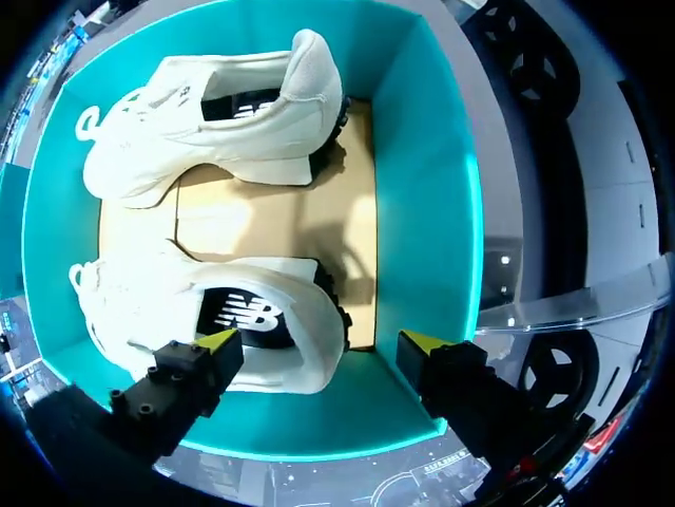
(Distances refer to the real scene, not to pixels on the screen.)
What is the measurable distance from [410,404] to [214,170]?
26.9 cm

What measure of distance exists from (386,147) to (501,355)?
0.380 meters

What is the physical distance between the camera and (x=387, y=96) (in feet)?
0.559

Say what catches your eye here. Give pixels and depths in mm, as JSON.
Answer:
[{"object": "smaller logo", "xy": [250, 109], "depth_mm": 155}, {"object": "white logo", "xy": [245, 314], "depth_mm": 161}]

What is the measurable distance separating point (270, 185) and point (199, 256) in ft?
0.330

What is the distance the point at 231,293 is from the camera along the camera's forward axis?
160 millimetres

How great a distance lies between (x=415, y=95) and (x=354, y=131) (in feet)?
0.326

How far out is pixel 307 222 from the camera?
0.696 feet

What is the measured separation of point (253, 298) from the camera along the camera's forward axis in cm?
16.1

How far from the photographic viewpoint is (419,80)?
0.114m

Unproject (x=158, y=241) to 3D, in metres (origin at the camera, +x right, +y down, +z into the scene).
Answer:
(-0.184, -0.012, 0.189)

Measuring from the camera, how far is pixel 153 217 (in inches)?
7.39

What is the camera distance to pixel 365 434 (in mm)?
99

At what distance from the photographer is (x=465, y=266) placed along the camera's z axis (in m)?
0.095

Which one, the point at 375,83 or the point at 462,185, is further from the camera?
the point at 375,83

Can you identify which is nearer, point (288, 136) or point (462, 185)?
point (462, 185)

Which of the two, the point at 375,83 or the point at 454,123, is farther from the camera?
the point at 375,83

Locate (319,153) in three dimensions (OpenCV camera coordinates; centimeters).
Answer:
(-0.9, -8.3, 17.4)
